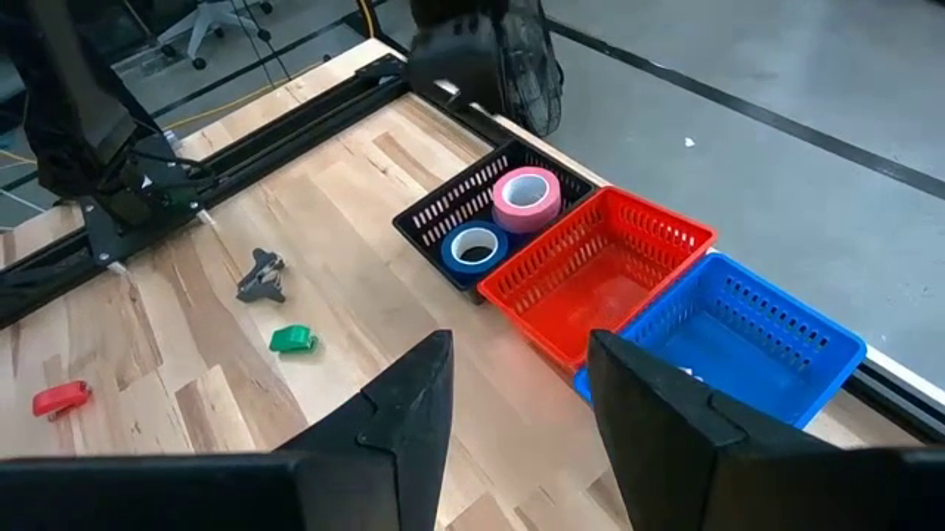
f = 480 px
the pink tape roll at (526, 191) distance from fingertips (inches)	14.0
fingertip distance (the blue tape roll at (477, 233)) (inches)	13.8
the red basket at (595, 267) approach-axis distance ahead of gripper (inches)	12.2
end effector to the black basket at (458, 204) axial (inches)	14.6
